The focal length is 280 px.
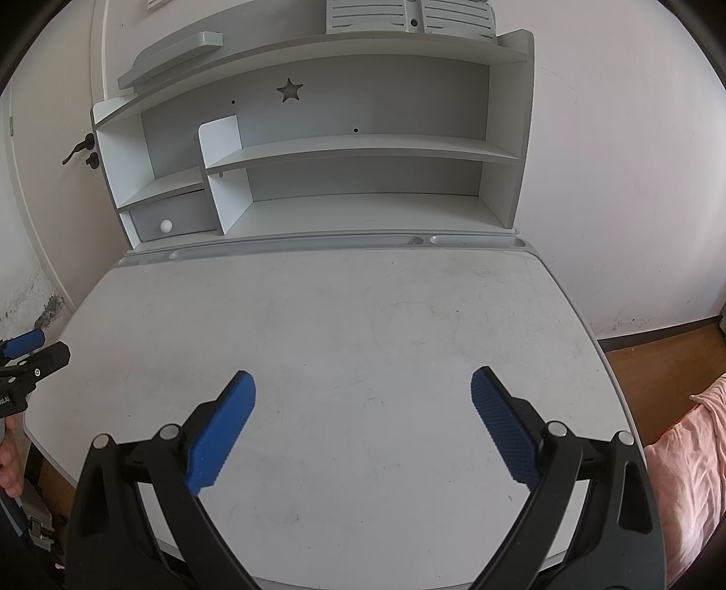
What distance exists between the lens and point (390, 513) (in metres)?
0.140

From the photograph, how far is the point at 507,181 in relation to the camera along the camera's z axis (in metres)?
0.391

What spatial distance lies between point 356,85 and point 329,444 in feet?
1.714

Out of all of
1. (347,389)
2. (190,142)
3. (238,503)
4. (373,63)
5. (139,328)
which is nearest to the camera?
(238,503)

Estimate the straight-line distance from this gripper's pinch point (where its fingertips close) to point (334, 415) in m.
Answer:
0.092

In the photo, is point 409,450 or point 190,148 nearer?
point 409,450

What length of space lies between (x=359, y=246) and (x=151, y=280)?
0.334m

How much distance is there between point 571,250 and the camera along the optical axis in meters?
0.653

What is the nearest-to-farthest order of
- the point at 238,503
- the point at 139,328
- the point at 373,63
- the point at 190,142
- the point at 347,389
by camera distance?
the point at 238,503
the point at 347,389
the point at 139,328
the point at 373,63
the point at 190,142

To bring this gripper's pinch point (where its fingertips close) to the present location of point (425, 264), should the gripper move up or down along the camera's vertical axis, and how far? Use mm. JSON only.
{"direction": "up", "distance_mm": 77}

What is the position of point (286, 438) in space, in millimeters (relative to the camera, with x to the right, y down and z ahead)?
(-59, 106, 183)

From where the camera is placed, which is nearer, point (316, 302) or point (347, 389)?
point (347, 389)

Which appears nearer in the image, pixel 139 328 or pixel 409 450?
pixel 409 450

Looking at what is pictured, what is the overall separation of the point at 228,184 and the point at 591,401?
1.942ft

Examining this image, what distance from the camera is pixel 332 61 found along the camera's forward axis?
354 millimetres

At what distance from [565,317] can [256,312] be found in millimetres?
350

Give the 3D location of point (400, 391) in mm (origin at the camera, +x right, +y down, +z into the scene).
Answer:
(29, 76, 213)

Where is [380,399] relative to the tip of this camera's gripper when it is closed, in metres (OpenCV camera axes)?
(0.010, 0.044, 0.080)

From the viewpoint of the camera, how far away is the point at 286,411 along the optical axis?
20.1cm

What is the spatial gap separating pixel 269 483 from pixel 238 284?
0.243 metres

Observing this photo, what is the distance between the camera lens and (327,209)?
0.476 m

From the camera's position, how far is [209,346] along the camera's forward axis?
0.819ft

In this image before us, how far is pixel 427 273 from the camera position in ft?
1.070

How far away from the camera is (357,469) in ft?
0.544

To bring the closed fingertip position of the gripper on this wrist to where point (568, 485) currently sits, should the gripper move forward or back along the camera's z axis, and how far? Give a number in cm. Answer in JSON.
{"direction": "back", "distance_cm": 8.8}

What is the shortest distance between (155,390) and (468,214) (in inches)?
20.45

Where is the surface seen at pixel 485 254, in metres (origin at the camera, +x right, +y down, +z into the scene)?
(0.166, -0.058, 0.357)
